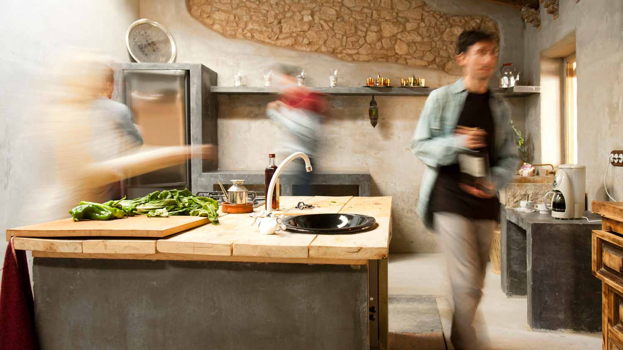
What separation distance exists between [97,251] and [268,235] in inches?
26.4

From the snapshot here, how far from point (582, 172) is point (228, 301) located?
282 centimetres

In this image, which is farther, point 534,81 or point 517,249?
point 534,81

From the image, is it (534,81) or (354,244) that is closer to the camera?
(354,244)

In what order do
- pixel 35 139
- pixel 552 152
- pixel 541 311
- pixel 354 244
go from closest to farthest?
1. pixel 354 244
2. pixel 541 311
3. pixel 35 139
4. pixel 552 152

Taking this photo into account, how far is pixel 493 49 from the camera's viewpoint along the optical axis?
6.66ft

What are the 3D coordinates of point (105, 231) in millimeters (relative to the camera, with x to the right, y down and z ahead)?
(-822, 226, 1763)

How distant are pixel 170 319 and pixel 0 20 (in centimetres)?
302

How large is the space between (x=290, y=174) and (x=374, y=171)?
49.6 inches

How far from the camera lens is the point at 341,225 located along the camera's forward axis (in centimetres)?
229

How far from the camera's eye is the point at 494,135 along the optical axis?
85.1 inches

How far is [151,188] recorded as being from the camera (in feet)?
16.9

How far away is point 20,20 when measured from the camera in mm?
3615

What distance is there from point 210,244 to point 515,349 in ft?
7.13

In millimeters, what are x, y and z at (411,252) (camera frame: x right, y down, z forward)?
(1306, 1009, 5758)

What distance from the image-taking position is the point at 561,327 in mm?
3037

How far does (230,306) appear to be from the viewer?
1.72 metres

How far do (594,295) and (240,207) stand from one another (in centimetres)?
245

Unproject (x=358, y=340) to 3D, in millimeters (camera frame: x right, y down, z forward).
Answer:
(172, 605, 1617)

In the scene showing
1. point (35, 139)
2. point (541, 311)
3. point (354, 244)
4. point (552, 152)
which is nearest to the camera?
point (354, 244)

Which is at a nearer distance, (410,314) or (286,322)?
(286,322)

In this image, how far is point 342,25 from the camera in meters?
5.67

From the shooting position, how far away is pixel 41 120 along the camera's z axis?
12.3 feet
